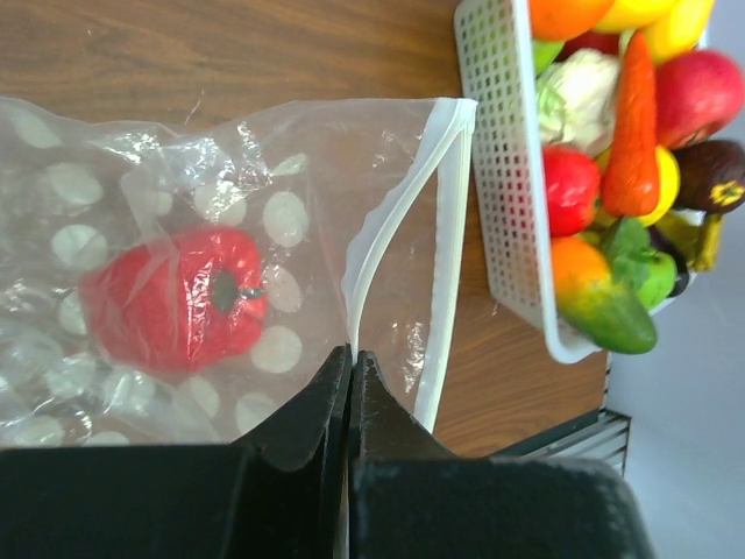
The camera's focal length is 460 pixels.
Which is nearer to us in this shot, the bag at <187, 270> or the red fruit at <702, 82>? -> the bag
24 cm of clearance, enough for the red bell pepper at <177, 305>? -> yes
What's the as-the-crow-flies distance from the red bell pepper at <177, 305> to the red fruit at <702, 82>? -> approx. 42.0 cm
What's the camera's distance to the red bell pepper at <177, 305>? -> approx. 24.8 cm
